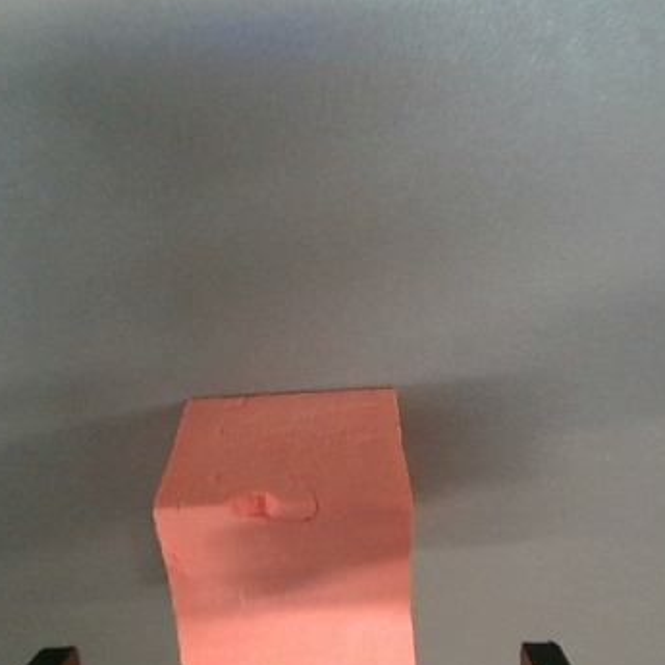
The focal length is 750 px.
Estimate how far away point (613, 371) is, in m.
0.227
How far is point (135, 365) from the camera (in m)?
0.225
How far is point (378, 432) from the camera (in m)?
0.208
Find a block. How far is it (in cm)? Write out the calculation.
Location: (284, 523)
Opposite edges: (160, 547), (410, 535)
Apparent size = √((410 − 160)² + (547 − 535)²) = 250 px
True size ≈ 6.2 cm
Distance = focal length × true size / apparent size = 750 × 6.2 / 250 = 18.6 cm
